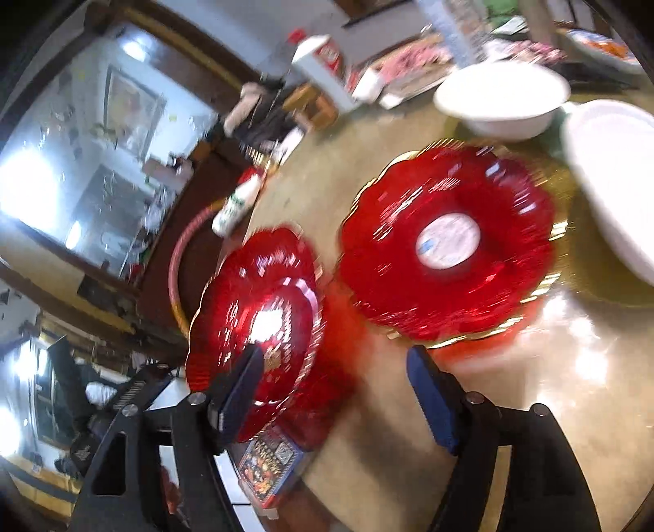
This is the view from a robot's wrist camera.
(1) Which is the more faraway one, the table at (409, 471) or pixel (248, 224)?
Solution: Pixel (248, 224).
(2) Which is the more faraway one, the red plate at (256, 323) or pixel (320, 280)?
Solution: The red plate at (256, 323).
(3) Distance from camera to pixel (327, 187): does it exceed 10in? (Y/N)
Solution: Y.
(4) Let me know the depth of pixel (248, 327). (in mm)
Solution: 262mm.
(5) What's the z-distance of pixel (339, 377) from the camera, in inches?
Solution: 8.4in.
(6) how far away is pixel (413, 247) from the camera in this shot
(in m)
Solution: 0.182m.
